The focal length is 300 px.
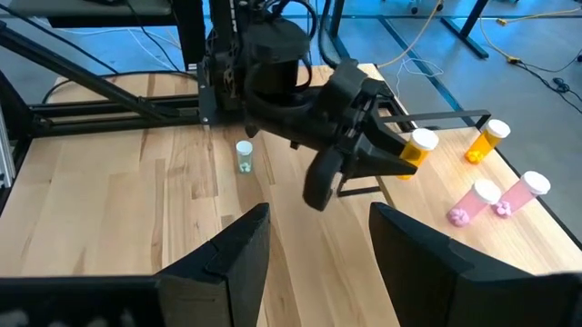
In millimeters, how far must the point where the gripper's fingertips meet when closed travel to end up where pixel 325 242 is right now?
373

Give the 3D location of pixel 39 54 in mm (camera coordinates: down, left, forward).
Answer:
(-158, 372, 421)

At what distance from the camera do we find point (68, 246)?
1.356ft

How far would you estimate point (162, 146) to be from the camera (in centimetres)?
54.6

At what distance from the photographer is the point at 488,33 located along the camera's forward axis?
2977mm

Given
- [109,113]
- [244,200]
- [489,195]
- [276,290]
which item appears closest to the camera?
[489,195]

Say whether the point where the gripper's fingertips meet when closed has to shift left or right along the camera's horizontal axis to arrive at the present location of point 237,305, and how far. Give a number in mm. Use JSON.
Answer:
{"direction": "left", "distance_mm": 24}

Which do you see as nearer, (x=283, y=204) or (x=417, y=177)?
(x=417, y=177)

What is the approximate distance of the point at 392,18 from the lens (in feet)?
9.72

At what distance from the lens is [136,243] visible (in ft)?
1.40

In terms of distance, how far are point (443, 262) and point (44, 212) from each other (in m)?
0.56

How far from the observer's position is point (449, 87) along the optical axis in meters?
2.31

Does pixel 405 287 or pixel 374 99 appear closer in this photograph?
pixel 405 287

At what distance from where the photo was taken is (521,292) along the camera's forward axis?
43 millimetres

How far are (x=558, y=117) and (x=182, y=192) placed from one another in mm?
2810

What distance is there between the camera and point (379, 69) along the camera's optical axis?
7.710 ft

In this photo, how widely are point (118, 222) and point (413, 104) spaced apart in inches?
81.38

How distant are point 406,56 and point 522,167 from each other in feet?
4.16

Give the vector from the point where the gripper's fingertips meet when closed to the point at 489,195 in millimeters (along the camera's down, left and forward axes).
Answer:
(14, -183, 183)

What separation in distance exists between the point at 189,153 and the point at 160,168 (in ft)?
0.19

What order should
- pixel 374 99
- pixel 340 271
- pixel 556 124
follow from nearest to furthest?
pixel 374 99 < pixel 340 271 < pixel 556 124

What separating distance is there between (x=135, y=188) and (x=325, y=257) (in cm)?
33.0

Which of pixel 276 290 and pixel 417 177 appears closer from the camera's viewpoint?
pixel 417 177

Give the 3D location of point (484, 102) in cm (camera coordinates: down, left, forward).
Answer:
(-46.9, -144.4, 224.2)

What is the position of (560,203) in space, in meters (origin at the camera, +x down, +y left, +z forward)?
(0.237, -1.525, 1.680)

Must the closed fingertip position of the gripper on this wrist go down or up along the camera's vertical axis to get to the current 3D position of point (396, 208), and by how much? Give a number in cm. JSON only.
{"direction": "down", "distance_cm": 3.4}

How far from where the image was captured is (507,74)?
99.92 inches
